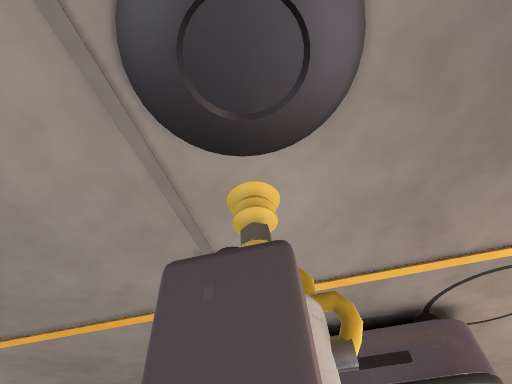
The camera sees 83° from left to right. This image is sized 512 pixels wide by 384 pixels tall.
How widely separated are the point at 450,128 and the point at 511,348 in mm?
1049

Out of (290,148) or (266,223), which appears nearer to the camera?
(266,223)

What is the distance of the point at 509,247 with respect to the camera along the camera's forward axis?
1.700 feet

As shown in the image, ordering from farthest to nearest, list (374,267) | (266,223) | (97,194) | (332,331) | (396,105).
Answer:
(332,331) > (374,267) > (97,194) > (396,105) > (266,223)

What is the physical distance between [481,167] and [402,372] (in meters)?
0.453

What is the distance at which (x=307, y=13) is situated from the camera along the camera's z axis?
0.786 ft

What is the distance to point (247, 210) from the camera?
0.391 feet

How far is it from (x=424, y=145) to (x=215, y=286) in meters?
0.372

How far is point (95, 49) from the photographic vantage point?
258 mm

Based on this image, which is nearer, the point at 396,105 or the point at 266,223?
the point at 266,223

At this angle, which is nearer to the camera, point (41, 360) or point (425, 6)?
point (425, 6)

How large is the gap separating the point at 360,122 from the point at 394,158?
0.078 metres

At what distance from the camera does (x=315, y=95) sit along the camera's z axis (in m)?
0.290

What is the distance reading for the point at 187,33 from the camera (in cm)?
24.8

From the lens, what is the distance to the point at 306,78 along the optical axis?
277 mm

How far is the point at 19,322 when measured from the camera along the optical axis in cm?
60.2

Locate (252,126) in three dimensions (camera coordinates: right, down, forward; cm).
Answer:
(-0.4, -7.0, 30.9)

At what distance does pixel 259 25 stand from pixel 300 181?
194 mm

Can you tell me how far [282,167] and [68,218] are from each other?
0.302m

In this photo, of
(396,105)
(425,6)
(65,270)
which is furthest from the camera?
(65,270)

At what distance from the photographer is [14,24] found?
0.241m

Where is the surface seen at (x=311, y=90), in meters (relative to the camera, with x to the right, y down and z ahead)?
(0.055, -0.100, 0.286)

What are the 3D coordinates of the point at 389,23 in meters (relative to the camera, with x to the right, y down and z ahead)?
(0.119, -0.150, 0.259)
